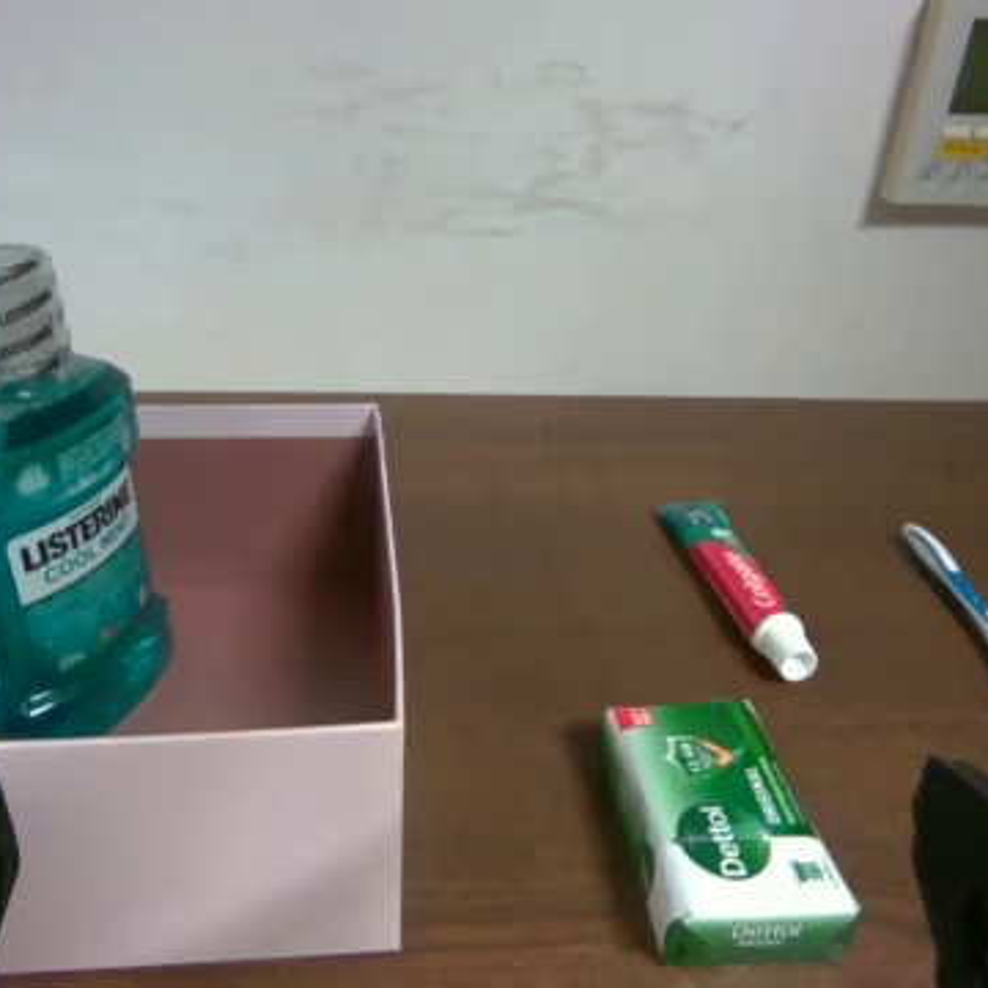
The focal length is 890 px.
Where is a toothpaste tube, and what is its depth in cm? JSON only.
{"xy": [695, 520], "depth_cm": 46.3}
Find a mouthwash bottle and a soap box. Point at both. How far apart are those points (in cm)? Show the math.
Mouthwash bottle: pixel (23, 448), depth ≈ 26.2 cm
Soap box: pixel (742, 882), depth ≈ 25.5 cm
Gap across the image ≈ 24.4 cm
Depth gap = 26.2 - 25.5 = 0.7 cm
Straight-line distance = √(gap across the image² + depth gap²) = √(24.4² + 0.7²) = 24.4 cm
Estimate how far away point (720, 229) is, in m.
0.591
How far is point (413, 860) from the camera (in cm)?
29.0
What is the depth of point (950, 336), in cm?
64.1
